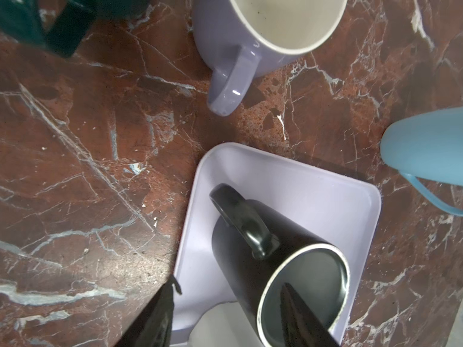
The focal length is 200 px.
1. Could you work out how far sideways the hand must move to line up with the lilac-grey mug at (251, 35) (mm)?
13 mm to the right
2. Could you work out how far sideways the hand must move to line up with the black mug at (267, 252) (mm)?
26 mm to the right
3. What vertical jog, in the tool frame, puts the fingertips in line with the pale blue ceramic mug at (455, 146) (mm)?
24 mm up
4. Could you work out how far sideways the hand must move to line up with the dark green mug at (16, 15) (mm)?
73 mm to the left
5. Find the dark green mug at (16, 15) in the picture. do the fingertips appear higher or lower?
lower
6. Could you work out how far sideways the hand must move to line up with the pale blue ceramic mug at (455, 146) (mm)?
233 mm to the right
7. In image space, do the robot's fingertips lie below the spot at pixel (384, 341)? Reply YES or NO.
NO
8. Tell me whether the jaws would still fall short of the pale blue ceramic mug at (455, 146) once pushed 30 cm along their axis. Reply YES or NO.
NO
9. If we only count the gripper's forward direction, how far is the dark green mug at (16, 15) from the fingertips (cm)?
2.5 cm
